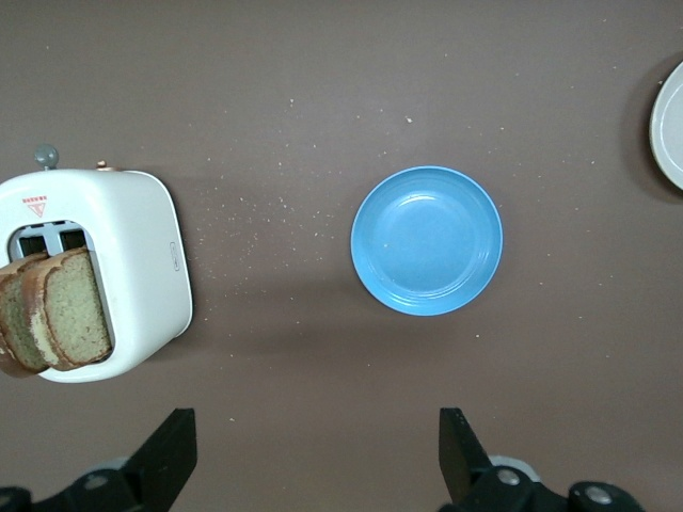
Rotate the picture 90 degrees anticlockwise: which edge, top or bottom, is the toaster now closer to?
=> Bottom
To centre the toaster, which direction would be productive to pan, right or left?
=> Left
